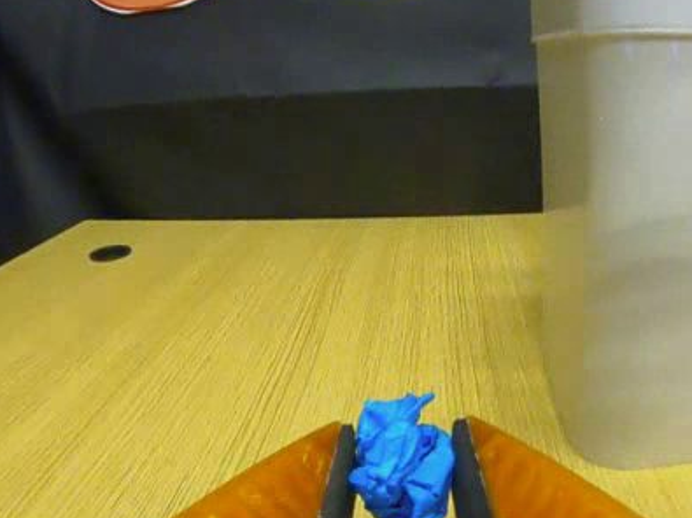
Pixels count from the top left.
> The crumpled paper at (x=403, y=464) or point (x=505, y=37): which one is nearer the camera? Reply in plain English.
That would be the crumpled paper at (x=403, y=464).
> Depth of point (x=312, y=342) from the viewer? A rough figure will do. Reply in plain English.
Depth: 42cm.
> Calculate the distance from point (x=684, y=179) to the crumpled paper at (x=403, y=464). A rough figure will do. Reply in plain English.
Straight line: 15cm.
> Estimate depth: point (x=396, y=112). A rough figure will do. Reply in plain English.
I'd say 64cm.
